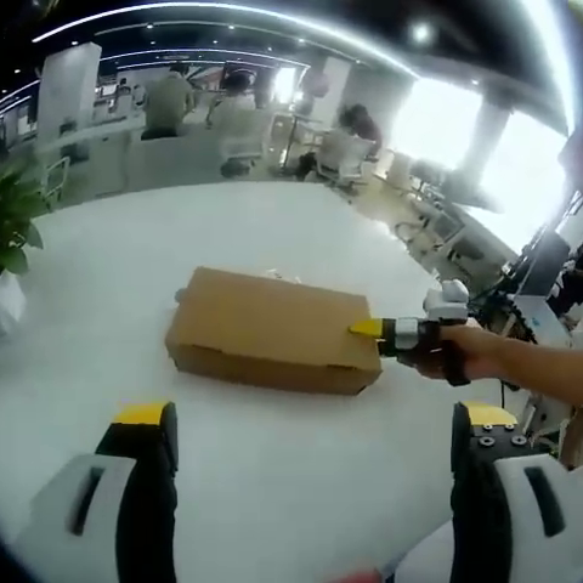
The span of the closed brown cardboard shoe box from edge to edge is 17 centimetres.
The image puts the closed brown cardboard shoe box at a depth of 34 centimetres.
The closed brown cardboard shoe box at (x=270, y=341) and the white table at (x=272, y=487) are 20 centimetres apart.
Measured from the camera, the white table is 27 centimetres away.
